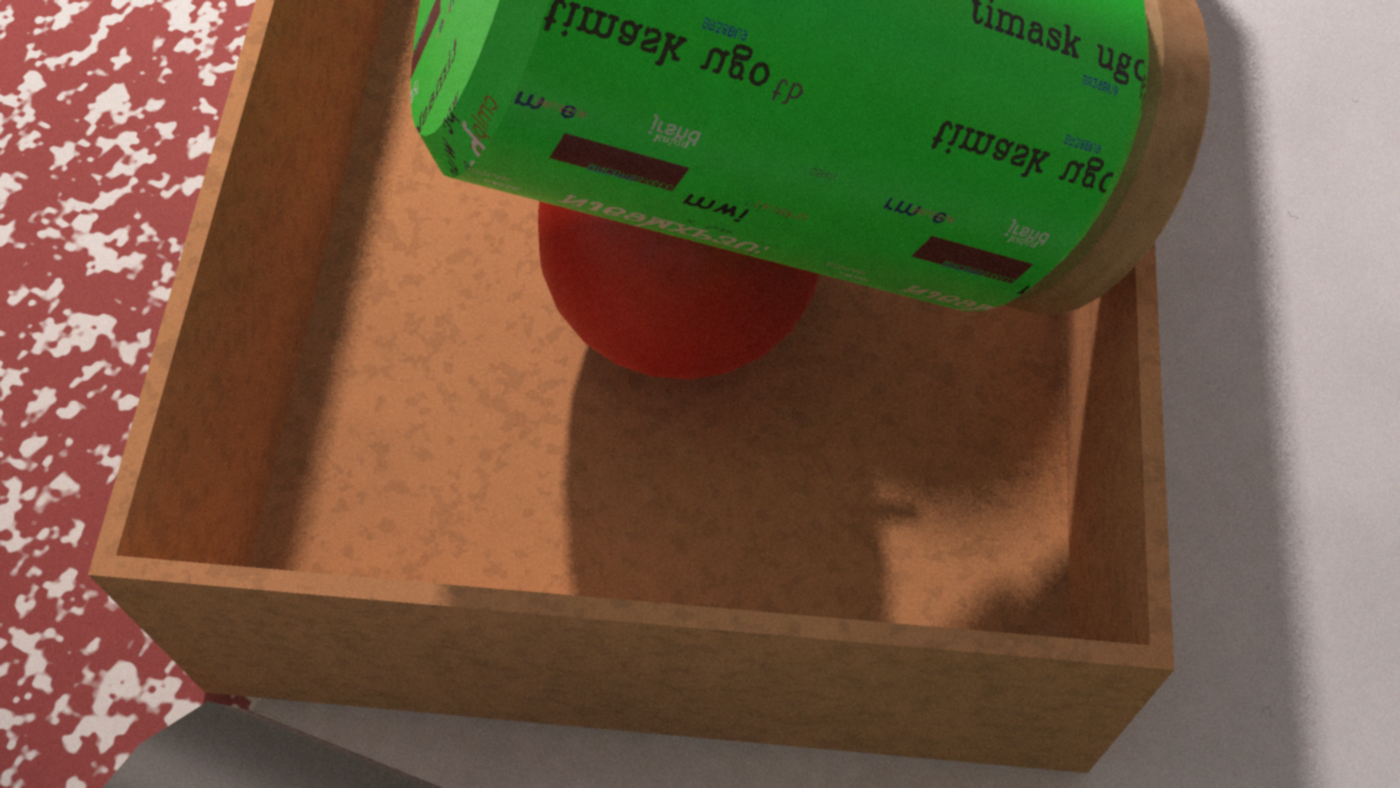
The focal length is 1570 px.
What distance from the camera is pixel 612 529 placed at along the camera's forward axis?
37.3cm

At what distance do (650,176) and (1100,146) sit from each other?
0.082 m

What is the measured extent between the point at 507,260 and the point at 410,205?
3.2 cm

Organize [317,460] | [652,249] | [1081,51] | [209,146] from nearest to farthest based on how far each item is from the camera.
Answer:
[1081,51] < [652,249] < [317,460] < [209,146]

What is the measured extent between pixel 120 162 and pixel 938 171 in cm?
25.3

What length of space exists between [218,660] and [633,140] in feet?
0.505

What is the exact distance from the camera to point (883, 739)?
340 mm

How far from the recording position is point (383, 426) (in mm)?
387

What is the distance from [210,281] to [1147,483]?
195mm

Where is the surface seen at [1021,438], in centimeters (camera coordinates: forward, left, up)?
(38.3, -7.8, -1.1)

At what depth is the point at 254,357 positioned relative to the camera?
0.362 m

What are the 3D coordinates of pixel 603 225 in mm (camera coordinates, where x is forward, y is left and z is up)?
(338, 21, 36)

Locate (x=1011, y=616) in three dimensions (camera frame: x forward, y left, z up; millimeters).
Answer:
(362, -72, -51)

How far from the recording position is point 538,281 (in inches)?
15.96

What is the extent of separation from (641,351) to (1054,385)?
10.8cm

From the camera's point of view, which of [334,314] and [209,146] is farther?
[209,146]

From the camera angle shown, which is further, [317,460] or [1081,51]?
[317,460]

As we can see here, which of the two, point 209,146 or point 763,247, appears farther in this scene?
point 209,146

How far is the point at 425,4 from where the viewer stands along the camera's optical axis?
0.300 meters

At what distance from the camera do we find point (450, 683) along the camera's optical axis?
13.13 inches

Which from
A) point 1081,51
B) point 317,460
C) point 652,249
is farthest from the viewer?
point 317,460

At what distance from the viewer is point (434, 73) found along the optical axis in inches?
11.01

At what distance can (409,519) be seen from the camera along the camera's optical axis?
375mm
